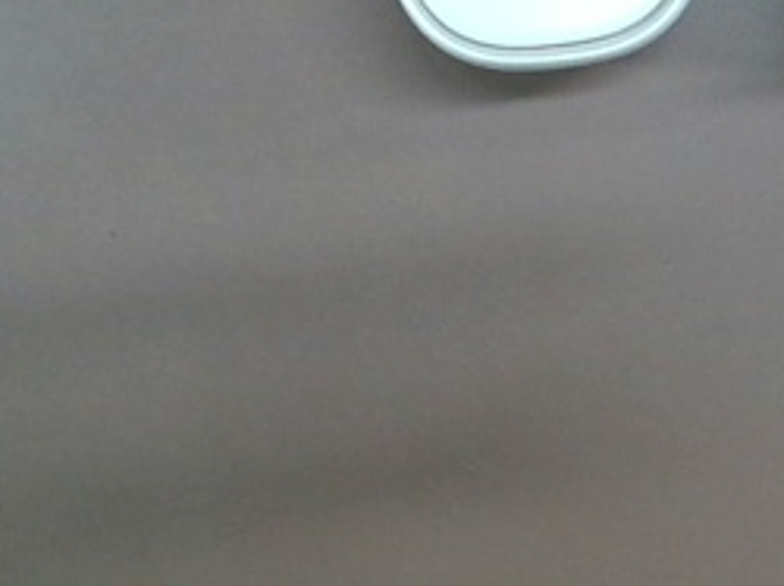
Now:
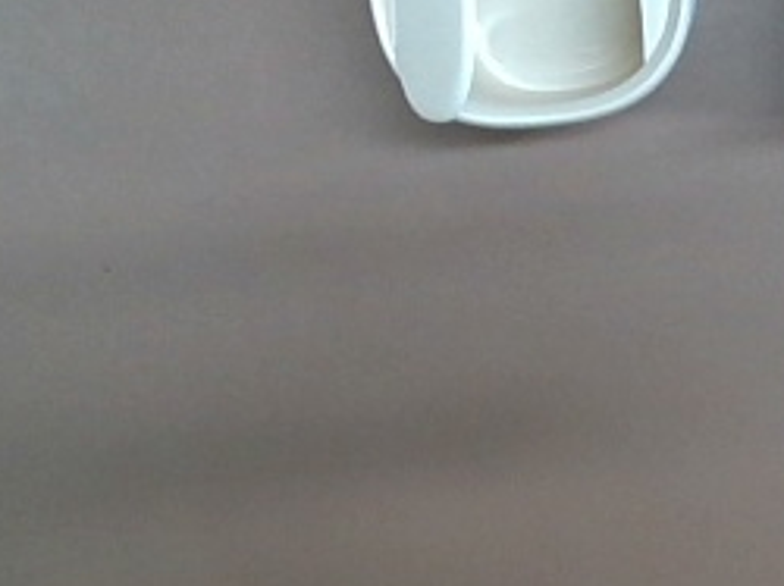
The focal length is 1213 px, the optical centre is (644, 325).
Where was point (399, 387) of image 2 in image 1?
[411, 349]
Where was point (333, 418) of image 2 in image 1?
[345, 382]
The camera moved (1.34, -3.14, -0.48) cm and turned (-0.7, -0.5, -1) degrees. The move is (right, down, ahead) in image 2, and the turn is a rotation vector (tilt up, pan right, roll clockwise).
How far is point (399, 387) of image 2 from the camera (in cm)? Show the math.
Same point in image 1: (411, 349)
Lens distortion: small
Corrected for the turn = (411, 349) rotated by (0.7, 0.5, 1) degrees = (422, 330)
Shift in y = 330 - 387 = -57 px
Pixels from centre = 330 - 325 = 5 px
Depth = (focal length * move down - pixels from centre * move ahead) / shift = (1213 * (-3.14) - 5 * (-0.48)) / (-57) = (-3808.82 - (-2.4)) / (-57) = -3806.42 / (-57) = 66.8 cm
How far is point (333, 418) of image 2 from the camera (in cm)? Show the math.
Same point in image 1: (345, 382)
Lens distortion: small
Corrected for the turn = (345, 382) rotated by (0.7, 0.5, 1) degrees = (356, 362)
Shift in y = 362 - 418 = -56 px
Pixels from centre = 362 - 325 = 37 px
Depth = (focal length * move down - pixels from centre * move ahead) / shift = (1213 * (-3.14) - 37 * (-0.48)) / (-56) = (-3808.82 - (-17.76)) / (-56) = -3791.06 / (-56) = 67.7 cm
